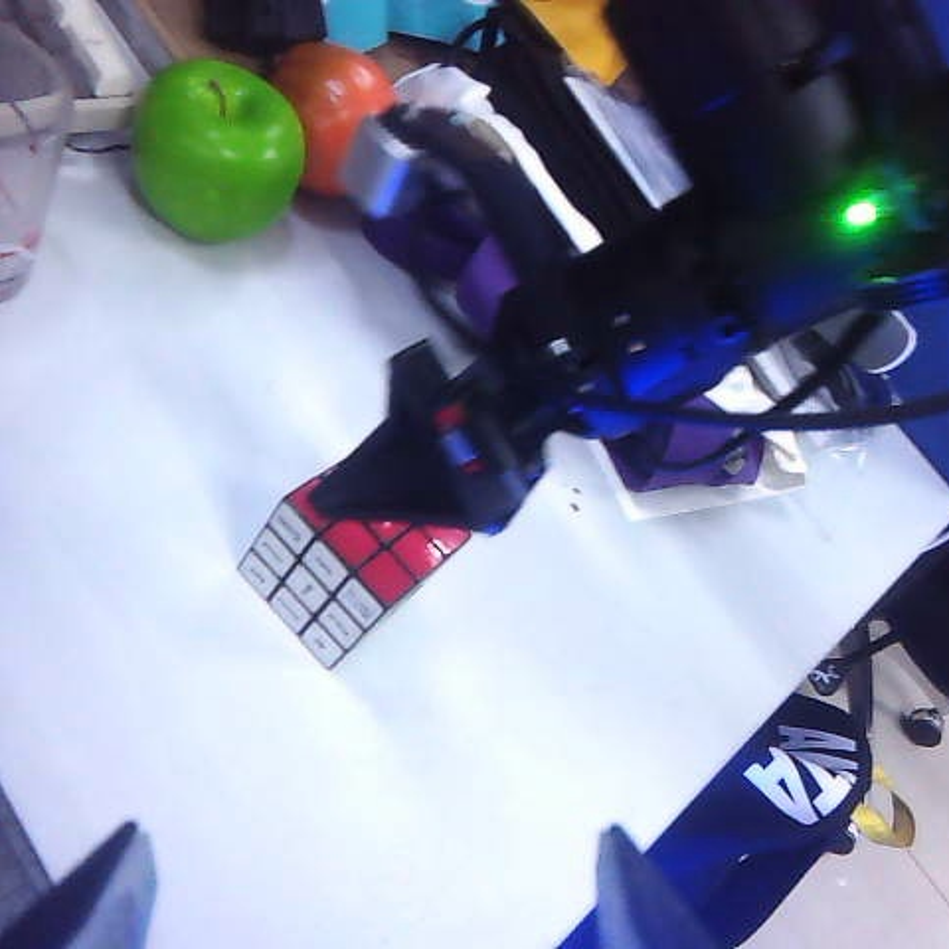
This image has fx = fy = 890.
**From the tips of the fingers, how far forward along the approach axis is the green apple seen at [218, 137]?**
around 0.364 meters

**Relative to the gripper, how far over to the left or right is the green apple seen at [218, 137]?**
0.102 meters left

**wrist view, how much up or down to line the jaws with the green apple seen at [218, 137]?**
0.017 meters up

